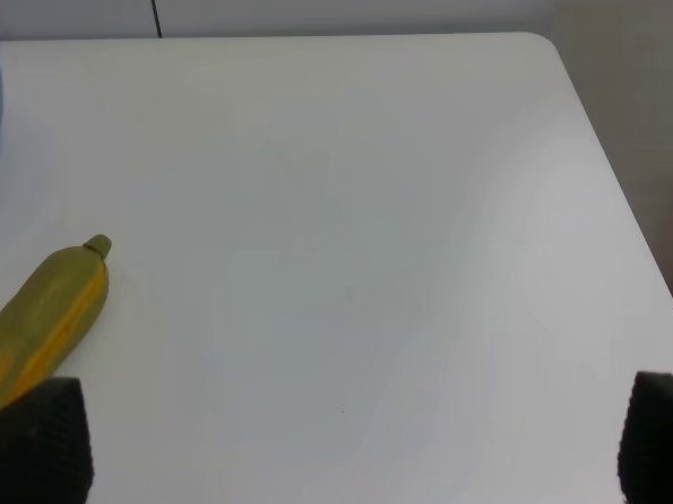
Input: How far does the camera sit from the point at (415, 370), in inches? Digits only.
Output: 17.5
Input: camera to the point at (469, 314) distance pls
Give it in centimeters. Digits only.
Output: 47.2
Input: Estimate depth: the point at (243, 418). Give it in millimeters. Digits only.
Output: 423
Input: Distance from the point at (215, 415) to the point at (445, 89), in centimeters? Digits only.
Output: 37.2
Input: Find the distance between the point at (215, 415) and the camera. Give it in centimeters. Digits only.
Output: 42.5
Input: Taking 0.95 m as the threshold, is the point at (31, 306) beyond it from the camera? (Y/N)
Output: N
